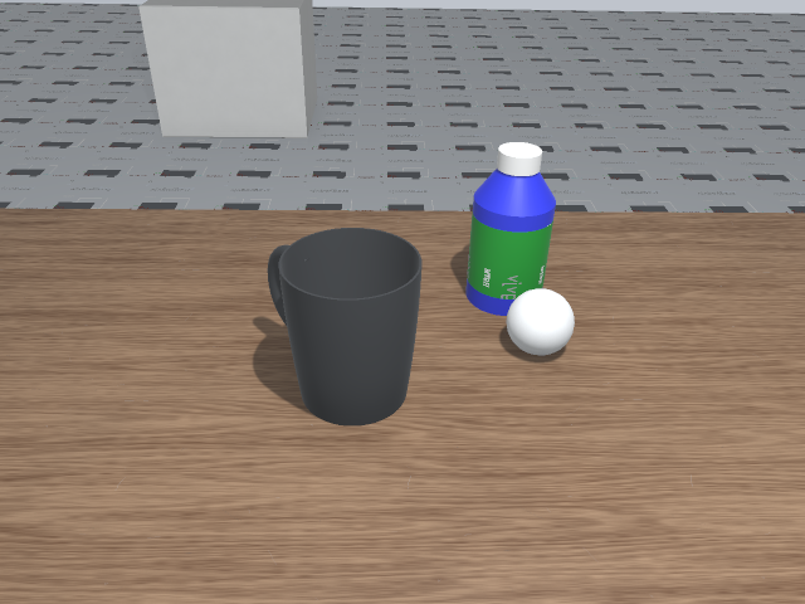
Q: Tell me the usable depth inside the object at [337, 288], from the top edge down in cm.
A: 9.3
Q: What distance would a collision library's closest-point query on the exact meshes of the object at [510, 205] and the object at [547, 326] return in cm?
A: 1.8
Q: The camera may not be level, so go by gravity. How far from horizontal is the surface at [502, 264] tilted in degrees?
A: 90
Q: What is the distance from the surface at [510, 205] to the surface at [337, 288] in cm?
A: 13.1
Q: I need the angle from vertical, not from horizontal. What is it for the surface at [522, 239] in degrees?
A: 0
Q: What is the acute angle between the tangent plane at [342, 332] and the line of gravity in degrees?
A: 2
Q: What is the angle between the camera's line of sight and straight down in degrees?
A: 56
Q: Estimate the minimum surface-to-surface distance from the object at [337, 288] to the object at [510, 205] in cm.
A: 8.9
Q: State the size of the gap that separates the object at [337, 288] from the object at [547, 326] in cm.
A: 7.3
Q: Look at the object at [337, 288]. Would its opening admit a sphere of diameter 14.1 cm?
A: no
